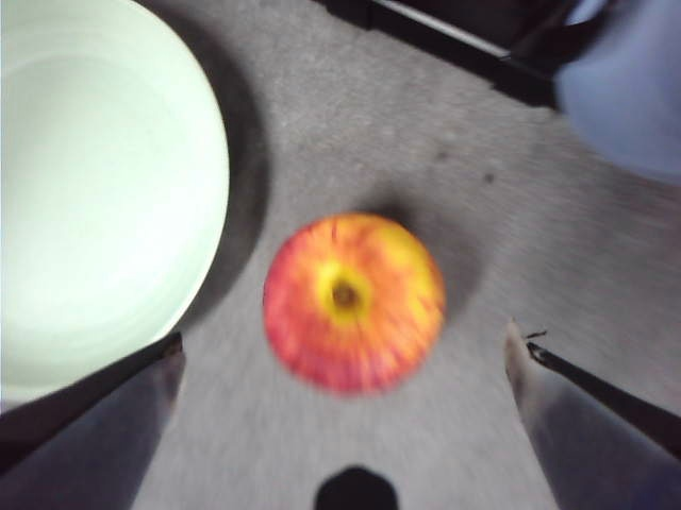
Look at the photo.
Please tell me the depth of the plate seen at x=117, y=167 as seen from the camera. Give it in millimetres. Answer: Looks like 246 millimetres.
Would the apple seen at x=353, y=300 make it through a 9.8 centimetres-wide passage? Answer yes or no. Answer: yes
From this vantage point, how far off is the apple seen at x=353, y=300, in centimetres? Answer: Roughly 18 centimetres.
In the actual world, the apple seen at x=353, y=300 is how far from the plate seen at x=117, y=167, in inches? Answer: My estimate is 6 inches.
